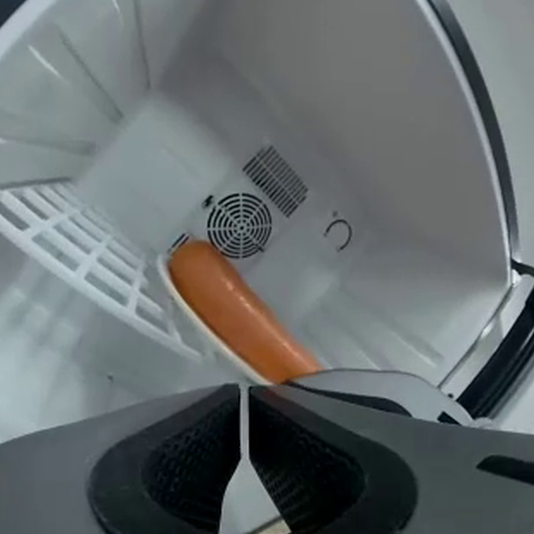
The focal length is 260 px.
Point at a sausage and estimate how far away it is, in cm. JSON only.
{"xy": [206, 280], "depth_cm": 19.8}
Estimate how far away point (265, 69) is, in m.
0.230
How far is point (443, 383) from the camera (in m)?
0.201
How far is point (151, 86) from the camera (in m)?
0.218
